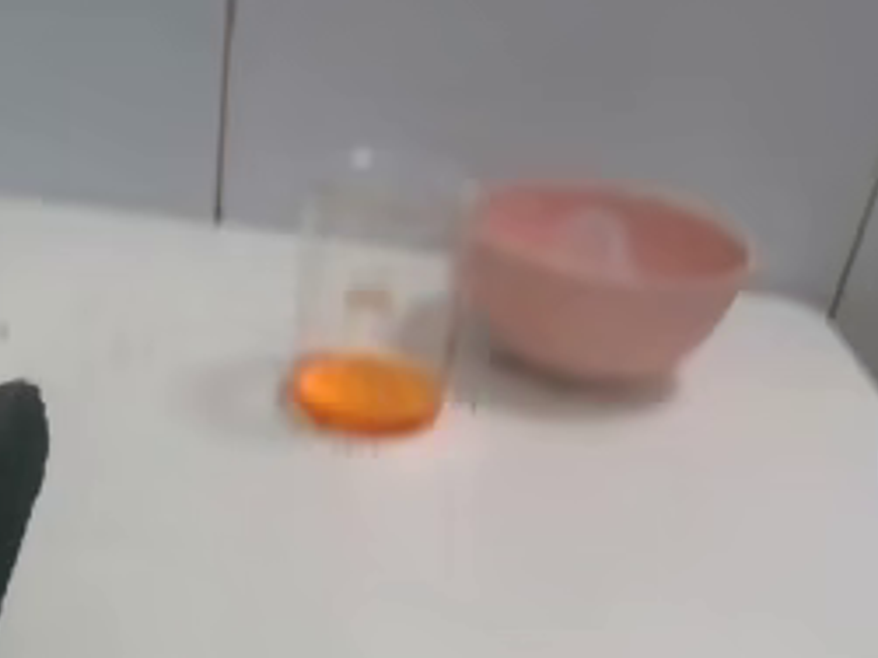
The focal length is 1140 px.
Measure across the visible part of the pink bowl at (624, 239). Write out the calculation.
Physical size ≈ 12.5 cm
Edge pixels: (466, 250), (723, 314)
Size in the image = √((723 − 466)² + (314 − 250)²) = 265 px
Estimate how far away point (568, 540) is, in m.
0.459
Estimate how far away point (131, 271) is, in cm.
64.3
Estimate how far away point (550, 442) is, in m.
0.528
